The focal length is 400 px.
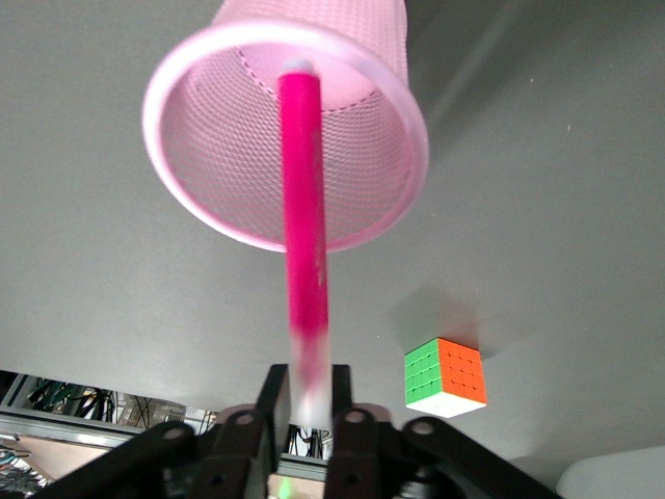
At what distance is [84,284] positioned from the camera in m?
0.395

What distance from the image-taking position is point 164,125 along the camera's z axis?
4.93 inches

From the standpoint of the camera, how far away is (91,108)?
0.233 m

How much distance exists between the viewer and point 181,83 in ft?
0.403

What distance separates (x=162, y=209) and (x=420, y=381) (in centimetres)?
30.3

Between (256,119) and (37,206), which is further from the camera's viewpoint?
(37,206)

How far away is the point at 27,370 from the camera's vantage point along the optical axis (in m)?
0.619

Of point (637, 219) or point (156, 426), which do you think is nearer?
point (156, 426)

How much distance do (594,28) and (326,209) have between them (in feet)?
0.475

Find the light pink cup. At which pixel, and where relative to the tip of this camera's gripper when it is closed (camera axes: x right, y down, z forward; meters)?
[208,146], offset (-0.040, -0.104, -0.007)

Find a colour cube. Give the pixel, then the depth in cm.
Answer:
[446,375], 40.3 cm

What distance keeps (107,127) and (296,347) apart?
19.3cm

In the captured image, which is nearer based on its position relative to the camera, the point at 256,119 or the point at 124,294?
the point at 256,119

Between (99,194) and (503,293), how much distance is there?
1.093 feet

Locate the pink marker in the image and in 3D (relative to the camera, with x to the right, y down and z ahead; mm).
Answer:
[303,187], at (-10, -21, 128)

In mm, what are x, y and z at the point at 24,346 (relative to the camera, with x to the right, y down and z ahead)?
(-421, 125, 540)

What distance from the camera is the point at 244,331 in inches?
17.64

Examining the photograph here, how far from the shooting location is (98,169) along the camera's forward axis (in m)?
0.271

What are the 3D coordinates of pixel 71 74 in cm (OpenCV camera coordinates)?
(-14.3, -9.7, 21.6)

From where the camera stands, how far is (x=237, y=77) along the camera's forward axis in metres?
0.173
